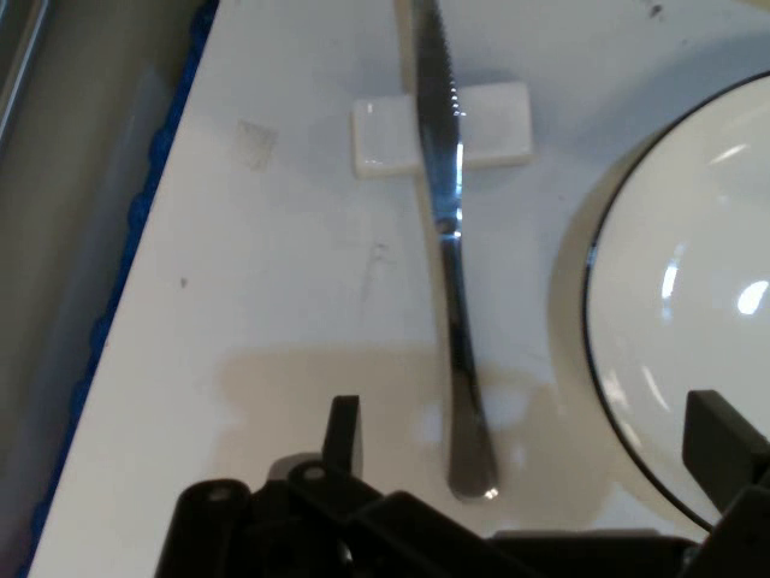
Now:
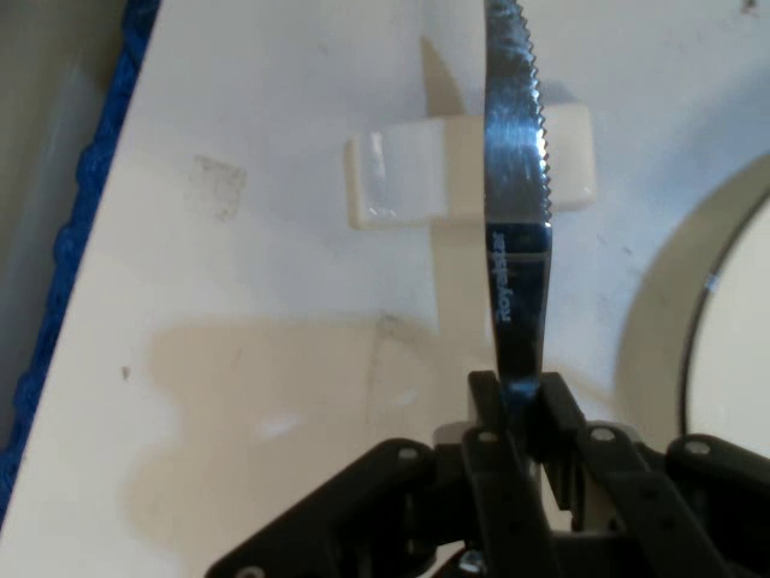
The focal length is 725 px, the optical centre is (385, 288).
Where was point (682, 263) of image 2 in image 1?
[603, 207]
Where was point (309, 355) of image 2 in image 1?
[318, 273]
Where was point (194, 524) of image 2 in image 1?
[229, 397]
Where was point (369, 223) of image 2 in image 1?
[365, 171]
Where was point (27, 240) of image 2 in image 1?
[105, 212]
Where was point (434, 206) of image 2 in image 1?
[413, 159]
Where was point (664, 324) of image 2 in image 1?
[588, 253]
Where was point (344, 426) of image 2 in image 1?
[343, 327]
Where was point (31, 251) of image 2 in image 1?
[108, 221]
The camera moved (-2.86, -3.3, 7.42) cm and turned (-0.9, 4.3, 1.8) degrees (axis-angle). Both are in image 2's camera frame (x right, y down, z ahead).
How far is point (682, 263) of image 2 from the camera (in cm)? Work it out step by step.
Match in image 1: (603, 207)
Lens distortion: small
Without the rotation = (603, 207) rotated by (0.9, -4.3, -1.8) degrees = (542, 191)
Disparity in x = 542 - 682 = -140 px
Pixels from centre = 542 - 385 = 157 px
Depth = (focal length * move right - pixels from centre * move ahead) / disparity = (725 * (-2.86) - 157 * 7.42) / (-140) = (-2073.5 - 1164.94) / (-140) = -3238.44 / (-140) = 23.1 cm
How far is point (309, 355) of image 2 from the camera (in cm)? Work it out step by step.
Match in image 1: (318, 273)
Lens distortion: small
Without the rotation = (318, 273) rotated by (0.9, -4.3, -1.8) degrees = (262, 264)
Disparity in y = 264 - 355 = -91 px
Pixels from centre = 264 - 288 = -24 px
Depth = (focal length * move down - pixels from centre * move ahead) / disparity = (725 * (-3.3) - (-24) * 7.42) / (-91) = (-2392.5 - (-178.08)) / (-91) = -2214.42 / (-91) = 24.3 cm
